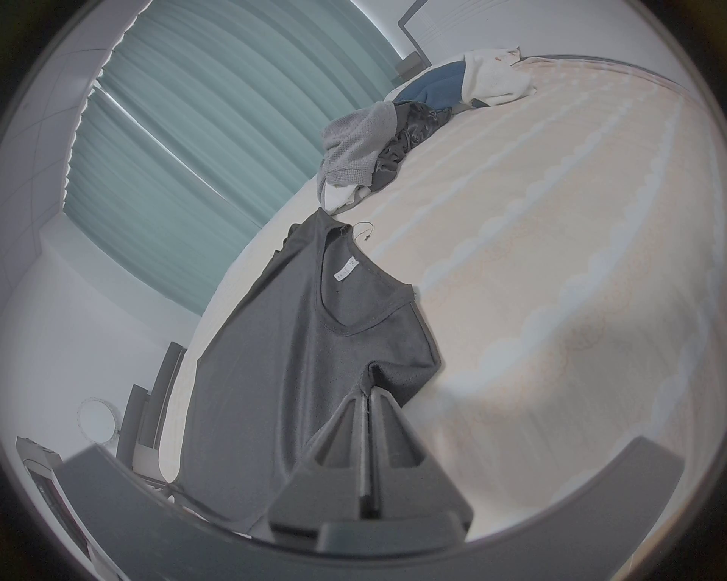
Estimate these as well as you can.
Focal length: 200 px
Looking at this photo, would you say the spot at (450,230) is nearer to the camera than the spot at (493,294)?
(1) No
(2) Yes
1
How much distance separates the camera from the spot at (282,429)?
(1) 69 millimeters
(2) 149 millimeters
2
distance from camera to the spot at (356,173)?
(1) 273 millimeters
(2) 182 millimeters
1
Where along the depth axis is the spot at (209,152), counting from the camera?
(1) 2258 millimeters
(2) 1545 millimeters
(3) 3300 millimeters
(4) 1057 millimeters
4
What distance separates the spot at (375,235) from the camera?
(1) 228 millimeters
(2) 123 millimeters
1
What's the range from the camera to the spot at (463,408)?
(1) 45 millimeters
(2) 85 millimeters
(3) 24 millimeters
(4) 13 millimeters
2
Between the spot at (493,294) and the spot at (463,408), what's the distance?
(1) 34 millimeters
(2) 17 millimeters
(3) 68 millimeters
3
